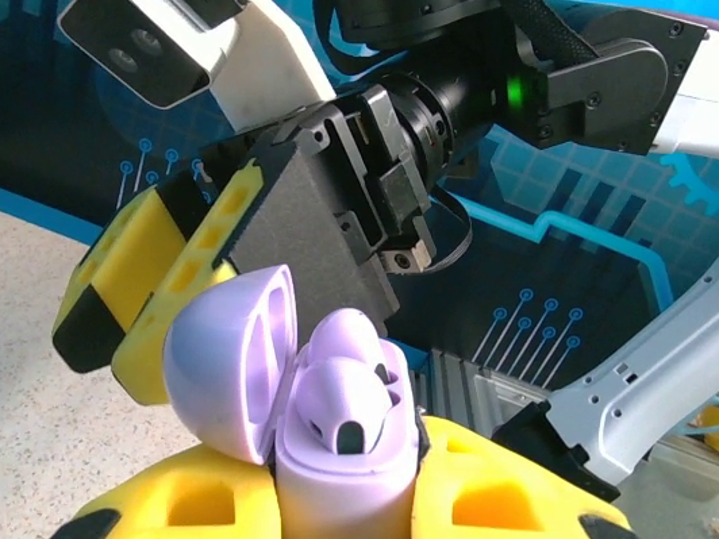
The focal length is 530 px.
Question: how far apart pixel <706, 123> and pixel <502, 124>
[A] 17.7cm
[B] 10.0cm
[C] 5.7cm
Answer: B

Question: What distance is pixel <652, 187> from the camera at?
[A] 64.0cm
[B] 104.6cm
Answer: A

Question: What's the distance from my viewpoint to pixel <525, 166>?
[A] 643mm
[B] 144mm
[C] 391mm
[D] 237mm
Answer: A

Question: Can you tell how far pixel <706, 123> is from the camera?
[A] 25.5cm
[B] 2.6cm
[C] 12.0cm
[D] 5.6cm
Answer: A

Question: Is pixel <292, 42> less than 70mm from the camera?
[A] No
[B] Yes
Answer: A

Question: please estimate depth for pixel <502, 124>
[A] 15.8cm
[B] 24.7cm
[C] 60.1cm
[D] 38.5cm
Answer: B

